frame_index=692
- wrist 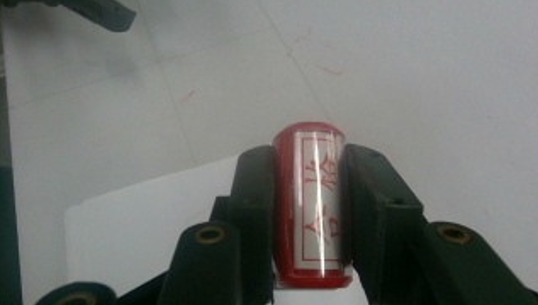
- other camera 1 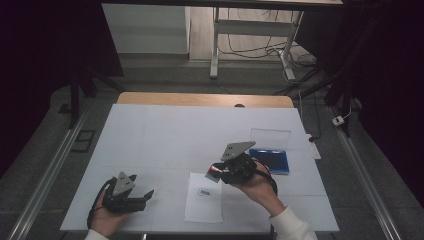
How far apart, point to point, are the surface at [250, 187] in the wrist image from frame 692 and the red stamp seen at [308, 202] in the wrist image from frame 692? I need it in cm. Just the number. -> 1.7
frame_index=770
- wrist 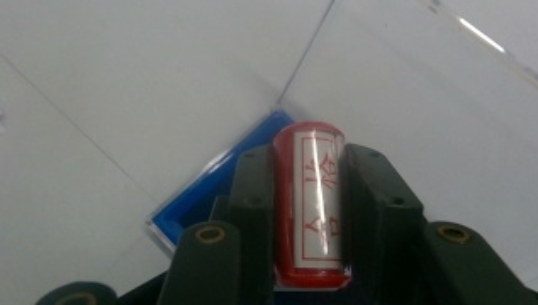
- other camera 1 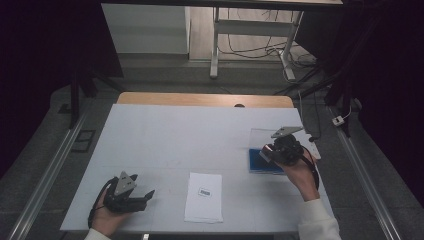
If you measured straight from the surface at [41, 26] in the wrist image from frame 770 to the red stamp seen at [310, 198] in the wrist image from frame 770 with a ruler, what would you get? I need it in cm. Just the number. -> 20.4
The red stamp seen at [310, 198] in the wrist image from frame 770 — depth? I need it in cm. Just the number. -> 9.5
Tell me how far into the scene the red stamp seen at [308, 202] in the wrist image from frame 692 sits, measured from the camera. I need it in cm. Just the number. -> 9.4
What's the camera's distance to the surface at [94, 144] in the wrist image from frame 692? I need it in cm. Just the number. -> 23.8
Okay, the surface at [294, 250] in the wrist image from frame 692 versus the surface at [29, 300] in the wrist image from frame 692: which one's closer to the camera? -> surface at [294, 250] in the wrist image from frame 692
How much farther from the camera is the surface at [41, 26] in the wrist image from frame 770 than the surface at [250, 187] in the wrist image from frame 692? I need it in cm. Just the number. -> 12.9
